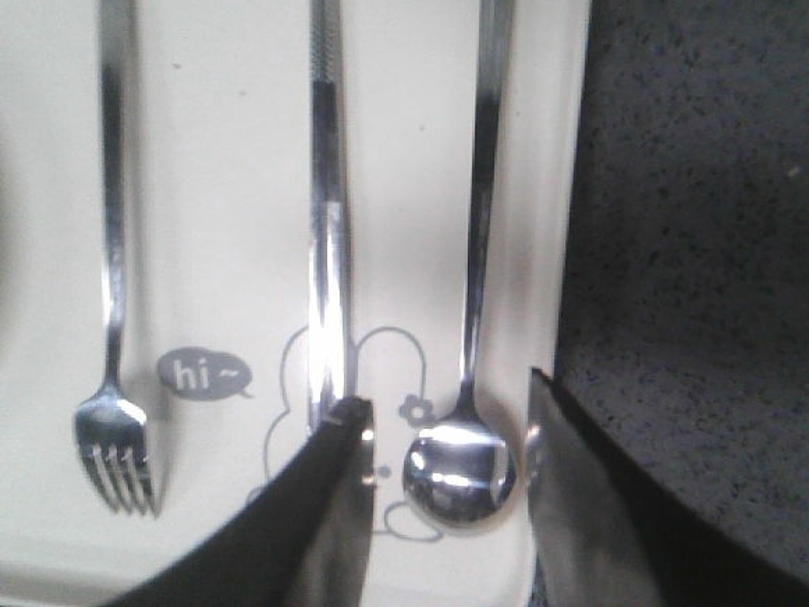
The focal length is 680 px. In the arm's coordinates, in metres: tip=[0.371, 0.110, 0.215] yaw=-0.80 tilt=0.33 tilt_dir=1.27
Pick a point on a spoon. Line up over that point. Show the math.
Spoon: at (460, 468)
Spot straight below the gripper: (505, 336)
Gap right in the picture ≈ -0.014 m
Gap up in the picture ≈ -0.041 m
Picture right, in the arm's axes = (cos(yaw), sin(yaw)) = (cos(-0.80), sin(-0.80)) = (0.697, -0.717)
Picture up, in the arm's axes = (-sin(yaw), cos(yaw)) = (0.717, 0.697)
Move = gap right · picture right + gap up · picture up = -0.014 · (0.697, -0.717) + (-0.041) · (0.717, 0.697) = (-0.039, -0.019) m
New position = tip + move = (0.371, 0.110) + (-0.039, -0.019) = (0.332, 0.091) m
Length of the move = √((-0.039)² + (-0.019)²) = 0.043 m
Lined up before moving (within 0.02 m)? 0.043 ≥ 0.02, so no
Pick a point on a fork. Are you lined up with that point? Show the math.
Fork: at (109, 425)
Spot straight below the gripper: (505, 336)
Gap right in the picture ≈ -0.121 m
Gap up in the picture ≈ -0.024 m
Picture right, in the arm's axes = (cos(yaw), sin(yaw)) = (cos(-0.80), sin(-0.80)) = (0.697, -0.717)
Picture up, in the arm's axes = (-sin(yaw), cos(yaw)) = (0.717, 0.697)
Move = gap right · picture right + gap up · picture up = -0.121 · (0.697, -0.717) + (-0.024) · (0.717, 0.697) = (-0.102, 0.070) m
New position = tip + move = (0.371, 0.110) + (-0.102, 0.070) = (0.269, 0.180) m
Length of the move = √((-0.102)² + 0.070²) = 0.124 m
Lined up (within 0.02 m)? 0.124 ≥ 0.02, so no
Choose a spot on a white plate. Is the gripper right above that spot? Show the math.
White plate: at (220, 176)
Spot straight below the gripper: (505, 336)
Gap right in the picture ≈ -0.088 m
Gap up in the picture ≈ 0.052 m
Picture right, in the arm's axes = (cos(yaw), sin(yaw)) = (cos(-0.80), sin(-0.80)) = (0.697, -0.717)
Picture up, in the arm's axes = (-sin(yaw), cos(yaw)) = (0.717, 0.697)
Move = gap right · picture right + gap up · picture up = -0.088 · (0.697, -0.717) + 0.052 · (0.717, 0.697) = (-0.024, 0.099) m
New position = tip + move = (0.371, 0.110) + (-0.024, 0.099) = (0.347, 0.209) m
Length of the move = √((-0.024)² + 0.099²) = 0.102 m
Lined up (within 0.02 m)? 0.102 ≥ 0.02, so no
